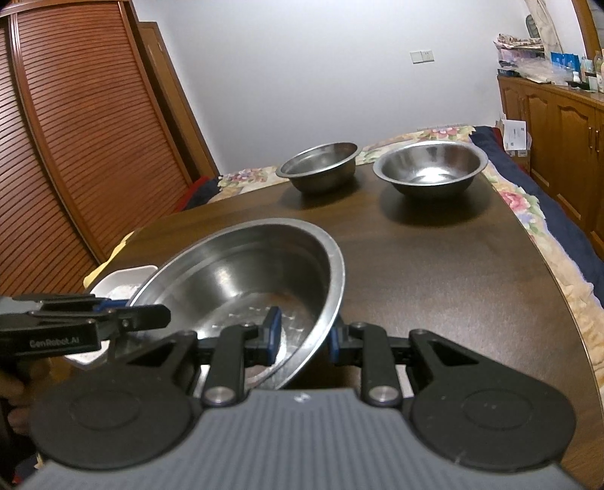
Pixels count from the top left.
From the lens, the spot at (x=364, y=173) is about 0.386 m away.
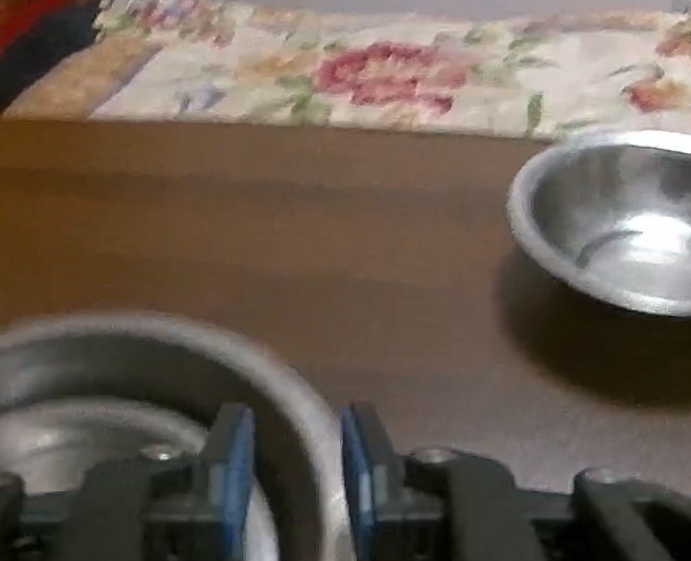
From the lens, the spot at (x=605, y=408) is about 0.271 m away.
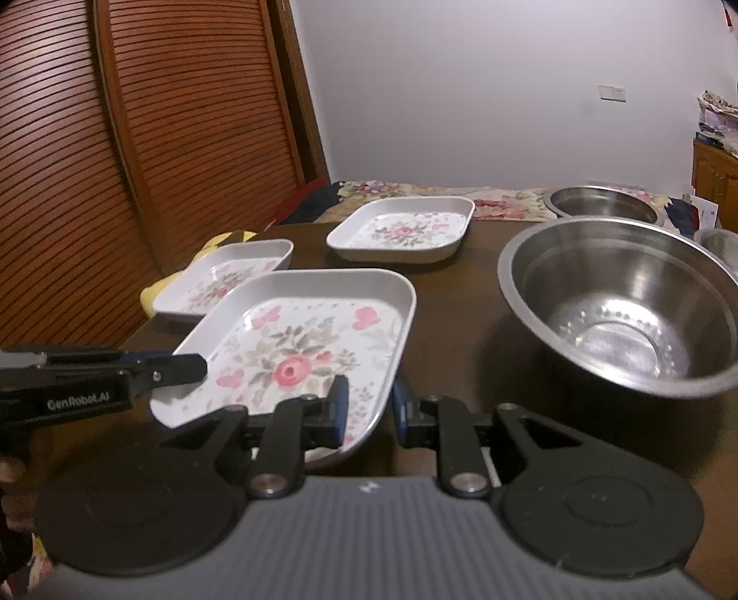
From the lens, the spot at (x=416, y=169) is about 2.143 m away.
